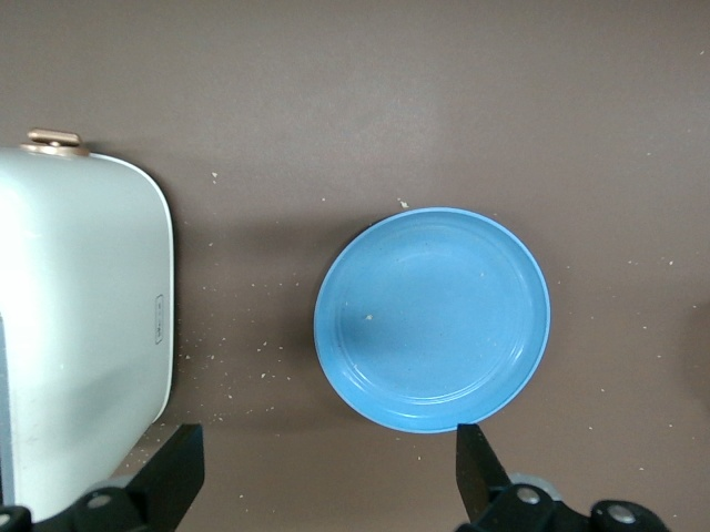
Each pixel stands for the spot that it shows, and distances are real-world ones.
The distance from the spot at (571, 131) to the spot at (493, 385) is 228 mm.
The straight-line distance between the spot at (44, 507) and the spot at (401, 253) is 277 mm.
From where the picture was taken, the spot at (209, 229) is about 352 mm away.
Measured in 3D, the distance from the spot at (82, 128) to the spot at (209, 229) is 121 mm.
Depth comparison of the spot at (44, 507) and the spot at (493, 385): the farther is the spot at (493, 385).
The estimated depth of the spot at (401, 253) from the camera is 358 mm.
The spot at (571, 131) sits 357 mm from the camera.
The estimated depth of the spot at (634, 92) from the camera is 354 mm.
